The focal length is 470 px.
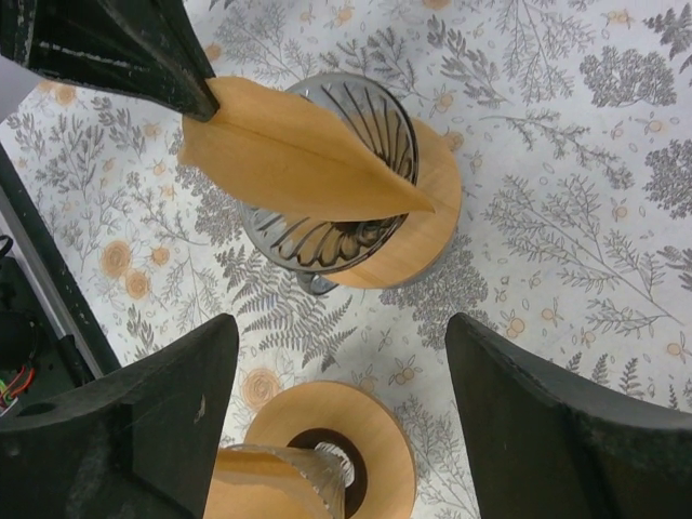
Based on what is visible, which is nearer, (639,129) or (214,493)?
(214,493)

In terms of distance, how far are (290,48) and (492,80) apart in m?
0.201

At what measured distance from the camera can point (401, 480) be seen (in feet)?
0.940

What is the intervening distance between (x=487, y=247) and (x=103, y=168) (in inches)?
16.39

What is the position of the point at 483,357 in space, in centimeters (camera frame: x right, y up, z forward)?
(3.2, -2.3, 10.9)

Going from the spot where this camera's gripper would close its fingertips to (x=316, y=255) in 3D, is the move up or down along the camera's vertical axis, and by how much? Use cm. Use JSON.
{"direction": "up", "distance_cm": 2.2}

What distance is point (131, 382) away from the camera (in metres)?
0.089

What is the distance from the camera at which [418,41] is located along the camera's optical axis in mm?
429

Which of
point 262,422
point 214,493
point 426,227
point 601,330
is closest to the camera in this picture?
point 214,493

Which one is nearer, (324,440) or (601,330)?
(324,440)

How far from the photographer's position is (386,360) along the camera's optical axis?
395 millimetres

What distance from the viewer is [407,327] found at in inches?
15.52

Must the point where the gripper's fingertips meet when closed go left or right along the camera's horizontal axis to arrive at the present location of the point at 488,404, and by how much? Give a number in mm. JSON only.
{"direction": "right", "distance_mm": 34}

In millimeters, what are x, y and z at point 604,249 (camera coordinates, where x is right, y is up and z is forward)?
(200, 8, 360)

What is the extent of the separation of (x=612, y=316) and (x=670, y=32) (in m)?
0.230

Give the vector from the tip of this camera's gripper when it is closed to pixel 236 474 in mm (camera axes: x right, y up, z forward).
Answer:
(-53, -86, 79)

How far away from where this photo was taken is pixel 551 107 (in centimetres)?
38.7

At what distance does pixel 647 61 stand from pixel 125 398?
442mm

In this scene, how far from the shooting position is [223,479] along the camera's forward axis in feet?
0.737

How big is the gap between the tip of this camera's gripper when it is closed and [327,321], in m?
0.269

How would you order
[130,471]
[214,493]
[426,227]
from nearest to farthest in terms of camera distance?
[130,471] < [214,493] < [426,227]

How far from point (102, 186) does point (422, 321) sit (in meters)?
0.377

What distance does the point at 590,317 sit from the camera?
0.356 meters

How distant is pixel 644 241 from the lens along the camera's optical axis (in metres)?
0.353

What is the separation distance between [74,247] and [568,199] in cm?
49.7

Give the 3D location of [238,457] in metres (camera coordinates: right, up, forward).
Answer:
(-0.056, -0.103, 0.240)

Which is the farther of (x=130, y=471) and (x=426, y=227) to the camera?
(x=426, y=227)
